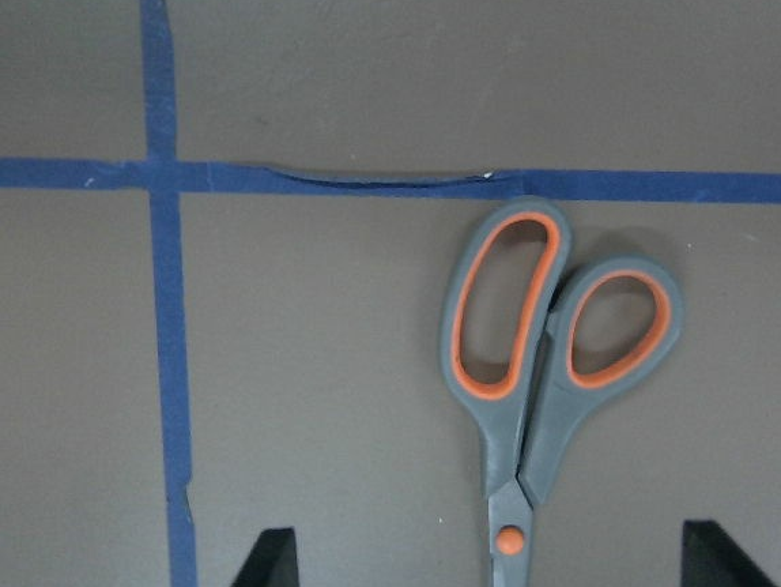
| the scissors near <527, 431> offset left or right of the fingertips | 18 millimeters to the right |
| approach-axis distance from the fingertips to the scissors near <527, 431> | 60 millimeters |
